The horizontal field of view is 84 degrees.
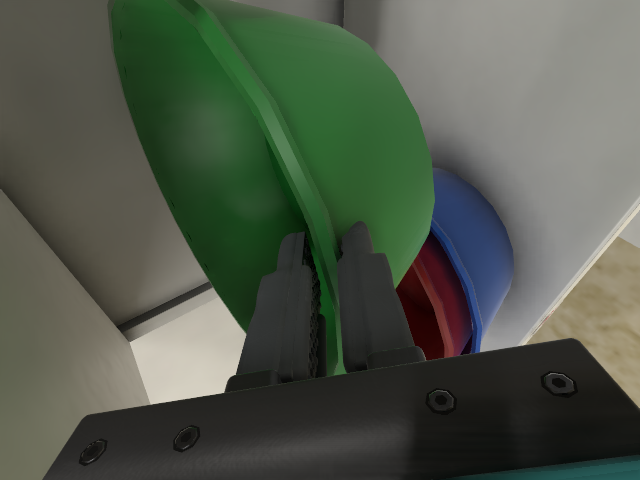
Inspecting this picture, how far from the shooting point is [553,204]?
304 mm

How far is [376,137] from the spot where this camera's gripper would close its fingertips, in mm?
57

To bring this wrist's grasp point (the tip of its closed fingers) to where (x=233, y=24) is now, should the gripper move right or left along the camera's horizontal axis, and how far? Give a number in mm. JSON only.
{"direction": "left", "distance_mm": 37}

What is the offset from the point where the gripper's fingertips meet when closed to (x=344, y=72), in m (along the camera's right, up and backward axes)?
(0.007, 0.082, -0.007)

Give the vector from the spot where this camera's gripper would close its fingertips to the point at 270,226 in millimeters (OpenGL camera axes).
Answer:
(-53, 20, -196)

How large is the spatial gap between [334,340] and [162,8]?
0.725 ft

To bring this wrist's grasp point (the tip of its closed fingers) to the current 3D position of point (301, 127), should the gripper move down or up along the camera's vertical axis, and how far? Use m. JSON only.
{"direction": "up", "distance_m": 0.047}

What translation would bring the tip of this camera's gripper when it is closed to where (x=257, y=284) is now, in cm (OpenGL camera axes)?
(-6.2, -3.5, -17.7)

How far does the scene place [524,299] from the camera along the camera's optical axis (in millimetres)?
373

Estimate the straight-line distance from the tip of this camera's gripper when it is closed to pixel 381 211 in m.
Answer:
0.030

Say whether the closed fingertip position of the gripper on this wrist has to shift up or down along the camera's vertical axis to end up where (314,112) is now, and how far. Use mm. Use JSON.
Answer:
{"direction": "up", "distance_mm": 55}

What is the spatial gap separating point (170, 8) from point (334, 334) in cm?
22.0

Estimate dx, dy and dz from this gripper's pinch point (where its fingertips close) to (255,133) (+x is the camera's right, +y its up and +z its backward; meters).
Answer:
(-0.063, 0.104, -0.173)

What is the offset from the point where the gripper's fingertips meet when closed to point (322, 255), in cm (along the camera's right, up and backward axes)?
(-0.3, 0.1, 2.8)

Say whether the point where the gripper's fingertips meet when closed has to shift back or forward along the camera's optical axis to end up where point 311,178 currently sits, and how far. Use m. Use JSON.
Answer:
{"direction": "back", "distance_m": 0.033}

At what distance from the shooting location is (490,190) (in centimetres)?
35.1

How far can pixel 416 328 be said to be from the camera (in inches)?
18.10

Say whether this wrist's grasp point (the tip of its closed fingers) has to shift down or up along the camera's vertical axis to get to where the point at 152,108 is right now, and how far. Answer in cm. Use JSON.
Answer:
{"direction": "up", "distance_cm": 10.9}

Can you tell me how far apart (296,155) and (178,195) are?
0.243 meters

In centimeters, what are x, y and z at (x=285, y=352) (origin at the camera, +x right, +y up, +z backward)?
(-0.9, -2.8, -8.8)
